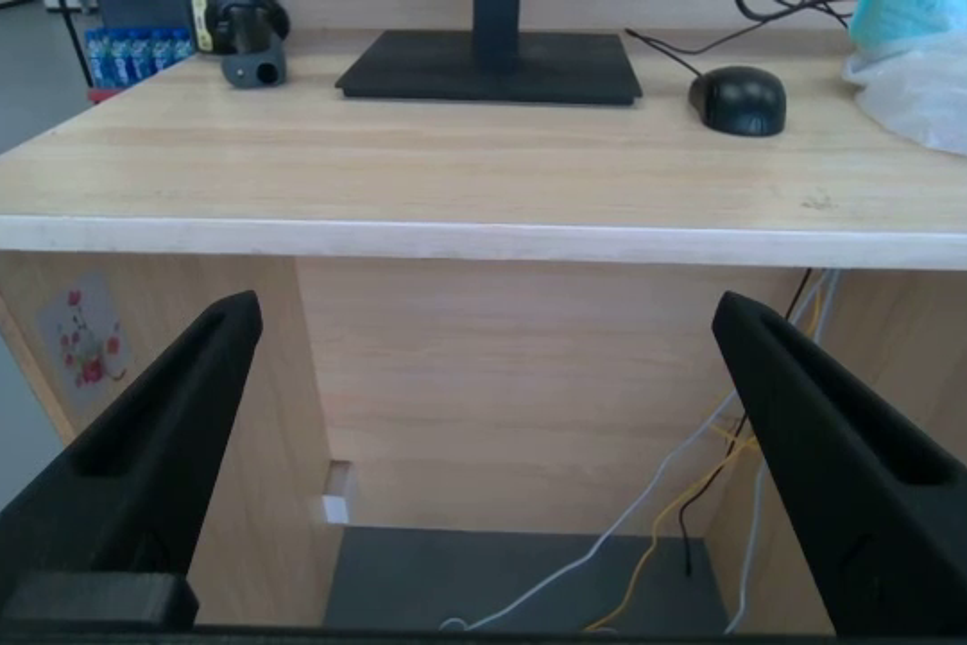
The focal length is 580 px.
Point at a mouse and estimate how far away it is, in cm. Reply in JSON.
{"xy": [738, 97], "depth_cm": 37.3}
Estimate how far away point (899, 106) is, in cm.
37.3
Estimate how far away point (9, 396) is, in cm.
140.4
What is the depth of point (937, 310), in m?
0.605
